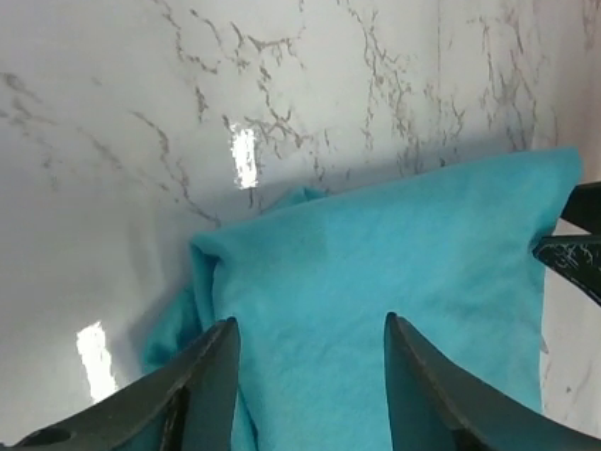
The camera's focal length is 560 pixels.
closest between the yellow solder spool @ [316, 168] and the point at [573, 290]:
No yellow solder spool in view.
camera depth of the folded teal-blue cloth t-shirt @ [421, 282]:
22.5 cm.
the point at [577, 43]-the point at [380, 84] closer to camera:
The point at [380, 84].
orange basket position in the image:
Orange basket not found.
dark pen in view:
False.
